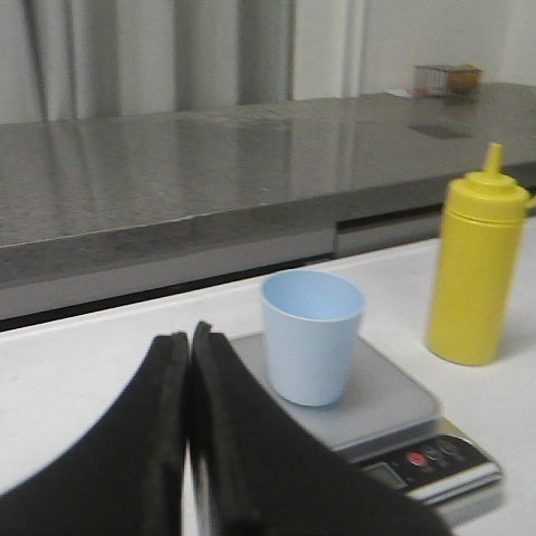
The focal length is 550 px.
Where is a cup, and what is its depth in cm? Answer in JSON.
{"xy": [313, 309], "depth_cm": 44.2}
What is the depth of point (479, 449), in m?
0.397
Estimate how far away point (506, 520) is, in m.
0.365
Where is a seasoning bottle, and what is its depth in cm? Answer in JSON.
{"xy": [486, 207], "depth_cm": 47.1}
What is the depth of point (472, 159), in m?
0.826
